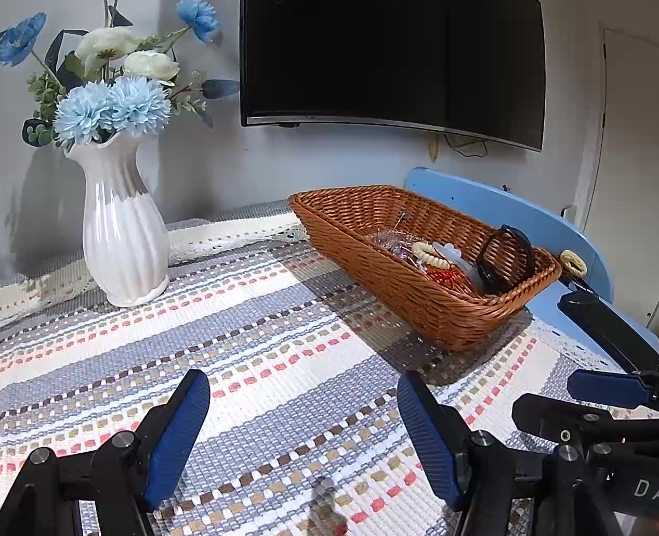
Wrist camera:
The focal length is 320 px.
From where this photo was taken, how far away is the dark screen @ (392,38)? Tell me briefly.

The dark screen @ (392,38) lies at roughly 38.6 centimeters from the camera.

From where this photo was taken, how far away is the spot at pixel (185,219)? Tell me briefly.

The spot at pixel (185,219) lies at roughly 43.4 centimeters from the camera.

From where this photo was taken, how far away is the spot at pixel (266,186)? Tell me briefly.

The spot at pixel (266,186) lies at roughly 49.0 centimeters from the camera.

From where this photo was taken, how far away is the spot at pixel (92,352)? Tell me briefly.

The spot at pixel (92,352) lies at roughly 21.6 centimeters from the camera.

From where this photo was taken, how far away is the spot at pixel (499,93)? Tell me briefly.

The spot at pixel (499,93) lies at roughly 58.4 centimeters from the camera.

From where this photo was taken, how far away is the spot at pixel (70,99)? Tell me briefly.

The spot at pixel (70,99) lies at roughly 16.6 centimeters from the camera.

